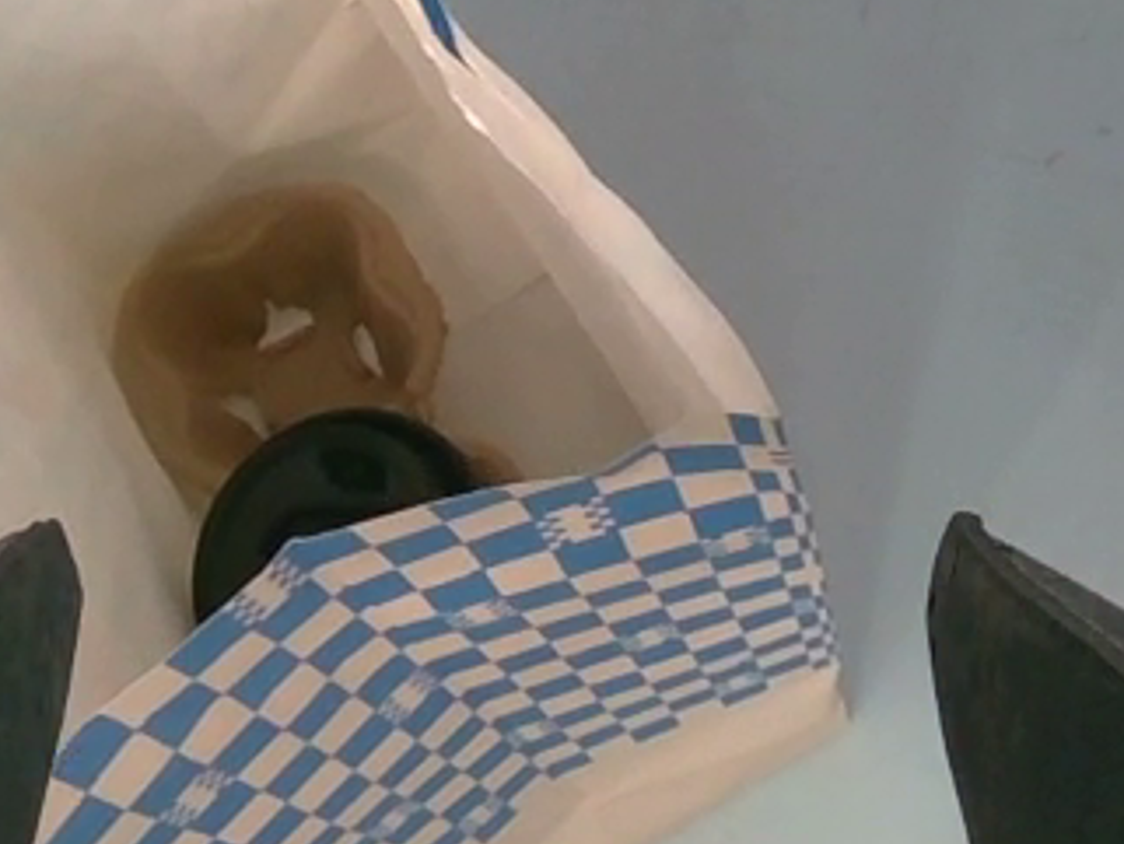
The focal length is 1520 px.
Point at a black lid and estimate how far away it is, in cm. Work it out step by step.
Pixel: (351, 464)
Edges: (198, 546), (434, 432)
Apparent size = √((434 - 198)² + (546 - 432)²) = 262 px
True size ≈ 7.4 cm
Distance = focal length × true size / apparent size = 1520 × 7.4 / 262 = 42.9 cm
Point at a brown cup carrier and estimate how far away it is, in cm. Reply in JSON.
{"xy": [278, 306], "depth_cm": 55.4}
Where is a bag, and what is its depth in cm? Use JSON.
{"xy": [33, 19], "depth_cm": 41.2}
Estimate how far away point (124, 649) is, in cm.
36.4
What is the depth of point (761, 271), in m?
0.524
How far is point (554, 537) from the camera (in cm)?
24.6
